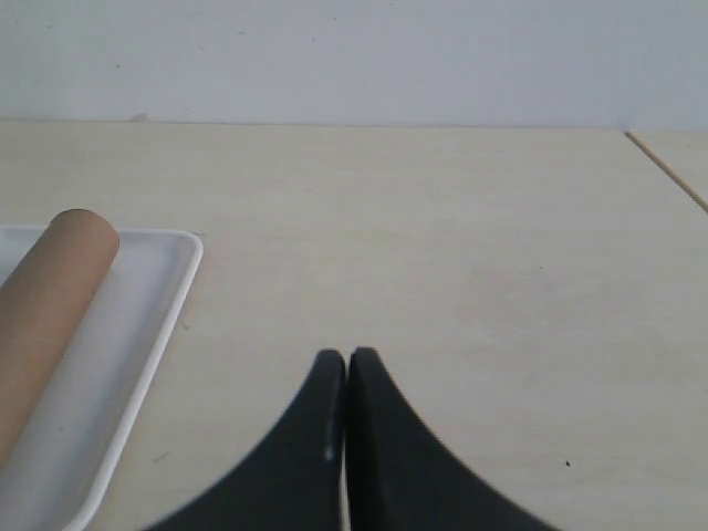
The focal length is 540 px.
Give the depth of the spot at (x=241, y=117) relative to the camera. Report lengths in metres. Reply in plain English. Along the camera's viewing axis, the spot at (x=241, y=117) is 0.654 m out.
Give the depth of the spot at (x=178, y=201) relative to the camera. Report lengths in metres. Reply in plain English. Along the camera's viewing axis, the spot at (x=178, y=201) is 0.508 m out.
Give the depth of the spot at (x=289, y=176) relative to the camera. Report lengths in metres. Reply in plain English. Along the camera's viewing axis, the spot at (x=289, y=176) is 0.552 m out.
